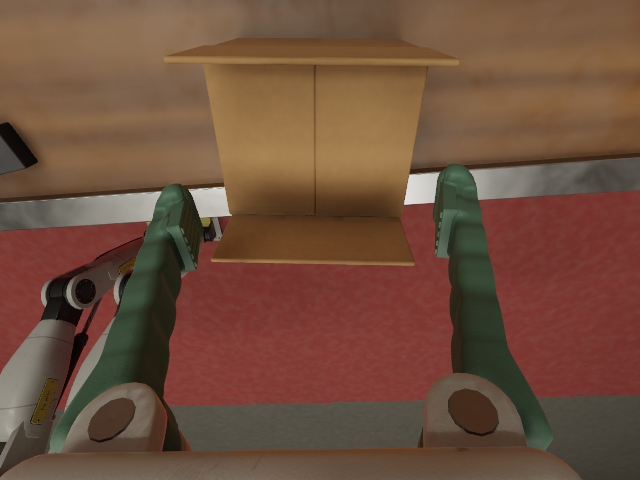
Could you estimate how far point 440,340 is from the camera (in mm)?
1754

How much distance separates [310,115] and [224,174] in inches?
2.85

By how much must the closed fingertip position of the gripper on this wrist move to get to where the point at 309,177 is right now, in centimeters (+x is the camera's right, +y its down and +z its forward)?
(-0.4, -2.2, 5.2)

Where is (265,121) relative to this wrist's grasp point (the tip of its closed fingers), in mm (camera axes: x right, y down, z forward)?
(-31, -54, 30)

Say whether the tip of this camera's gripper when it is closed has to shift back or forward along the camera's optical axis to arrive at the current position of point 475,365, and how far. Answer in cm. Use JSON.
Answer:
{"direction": "back", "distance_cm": 9.8}

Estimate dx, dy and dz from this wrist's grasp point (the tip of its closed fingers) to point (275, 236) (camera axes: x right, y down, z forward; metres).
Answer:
(-0.027, 0.019, 0.047)

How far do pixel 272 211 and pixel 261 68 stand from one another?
9.5 cm

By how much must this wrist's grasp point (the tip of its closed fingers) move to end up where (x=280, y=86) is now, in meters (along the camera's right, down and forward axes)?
(-0.020, -0.070, 0.019)

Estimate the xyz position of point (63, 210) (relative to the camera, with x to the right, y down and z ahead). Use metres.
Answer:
(-0.268, -0.031, 0.342)

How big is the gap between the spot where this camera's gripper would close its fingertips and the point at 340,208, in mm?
68

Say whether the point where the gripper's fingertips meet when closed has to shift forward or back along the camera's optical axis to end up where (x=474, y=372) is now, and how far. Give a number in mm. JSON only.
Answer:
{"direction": "back", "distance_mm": 99}

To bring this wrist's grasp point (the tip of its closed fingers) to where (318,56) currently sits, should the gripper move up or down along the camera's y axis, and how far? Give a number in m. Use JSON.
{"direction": "up", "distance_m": 0.058}

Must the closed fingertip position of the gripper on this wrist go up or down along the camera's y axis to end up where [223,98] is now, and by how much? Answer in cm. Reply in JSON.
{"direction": "up", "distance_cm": 6.5}

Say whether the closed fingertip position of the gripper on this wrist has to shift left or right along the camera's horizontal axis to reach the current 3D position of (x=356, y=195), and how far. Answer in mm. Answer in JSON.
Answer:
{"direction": "right", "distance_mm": 29}

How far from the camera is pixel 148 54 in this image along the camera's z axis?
0.874 ft

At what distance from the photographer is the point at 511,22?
0.249 meters

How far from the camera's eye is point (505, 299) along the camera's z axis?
1570mm

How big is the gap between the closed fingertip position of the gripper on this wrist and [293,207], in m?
0.068

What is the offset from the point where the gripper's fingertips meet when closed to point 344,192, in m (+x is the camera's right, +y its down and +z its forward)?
(0.021, -0.013, 0.057)

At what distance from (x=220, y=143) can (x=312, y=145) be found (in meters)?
0.060
